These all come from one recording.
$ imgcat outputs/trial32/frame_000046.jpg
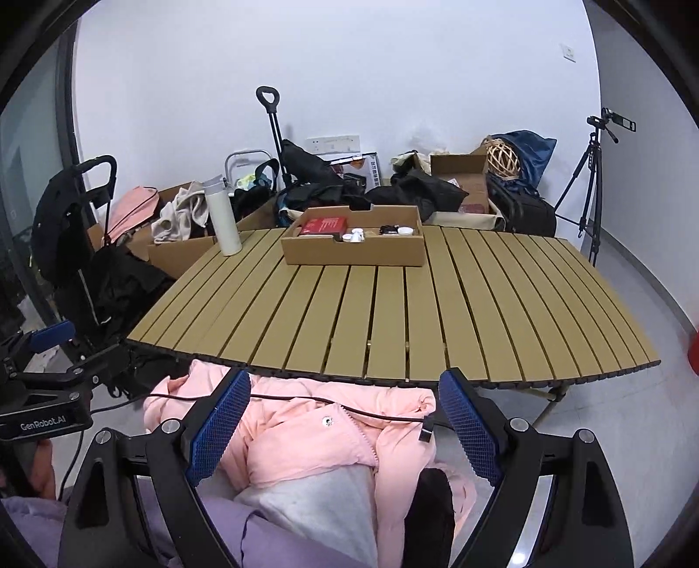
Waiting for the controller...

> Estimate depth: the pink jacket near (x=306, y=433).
About 9.9 inches
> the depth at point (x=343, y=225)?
About 27.5 inches
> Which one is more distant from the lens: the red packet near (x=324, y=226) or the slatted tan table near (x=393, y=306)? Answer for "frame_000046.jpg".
The red packet
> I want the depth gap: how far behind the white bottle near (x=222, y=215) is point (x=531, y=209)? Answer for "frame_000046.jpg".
About 5.8 inches
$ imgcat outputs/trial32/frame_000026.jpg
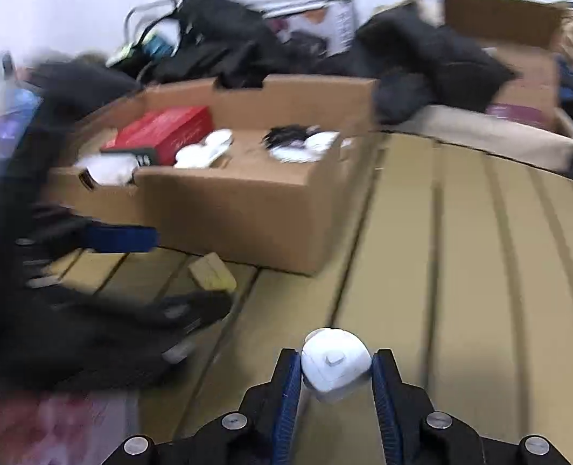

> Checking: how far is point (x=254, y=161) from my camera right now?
About 12.8 inches
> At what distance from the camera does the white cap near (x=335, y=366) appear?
About 4.5 inches
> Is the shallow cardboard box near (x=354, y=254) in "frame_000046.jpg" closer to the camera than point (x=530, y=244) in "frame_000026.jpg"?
No
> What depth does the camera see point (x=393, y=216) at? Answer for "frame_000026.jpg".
About 9.8 inches
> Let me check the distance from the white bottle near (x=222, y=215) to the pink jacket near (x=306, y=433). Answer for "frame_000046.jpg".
About 23.2 inches
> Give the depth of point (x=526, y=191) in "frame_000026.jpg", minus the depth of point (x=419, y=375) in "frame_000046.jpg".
-3.1 inches
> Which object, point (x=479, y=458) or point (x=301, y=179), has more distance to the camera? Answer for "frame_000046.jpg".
Point (x=301, y=179)
